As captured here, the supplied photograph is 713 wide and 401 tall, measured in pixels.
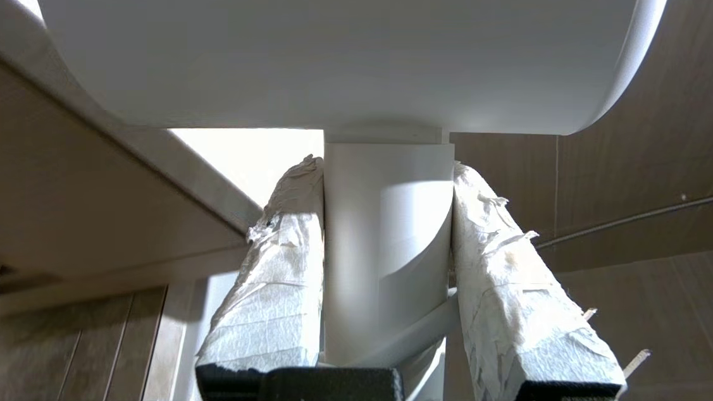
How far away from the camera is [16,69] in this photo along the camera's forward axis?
0.852 feet

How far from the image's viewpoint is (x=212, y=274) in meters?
0.535

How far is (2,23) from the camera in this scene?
0.248 metres

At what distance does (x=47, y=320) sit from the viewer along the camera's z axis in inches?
24.00

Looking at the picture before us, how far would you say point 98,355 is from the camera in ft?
1.807

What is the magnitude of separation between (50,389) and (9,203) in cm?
31.6

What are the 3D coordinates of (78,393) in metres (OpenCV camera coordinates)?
(-0.369, 0.255, 0.530)

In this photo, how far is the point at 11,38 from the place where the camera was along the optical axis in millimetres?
253

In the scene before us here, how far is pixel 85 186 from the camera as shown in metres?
0.360

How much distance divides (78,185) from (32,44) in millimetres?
137

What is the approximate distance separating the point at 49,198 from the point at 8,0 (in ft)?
0.627

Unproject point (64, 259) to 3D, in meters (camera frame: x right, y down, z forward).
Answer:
(-0.350, 0.070, 0.479)

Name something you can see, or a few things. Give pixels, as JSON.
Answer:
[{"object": "hair dryer", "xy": [355, 50]}]

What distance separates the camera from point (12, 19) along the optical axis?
251mm
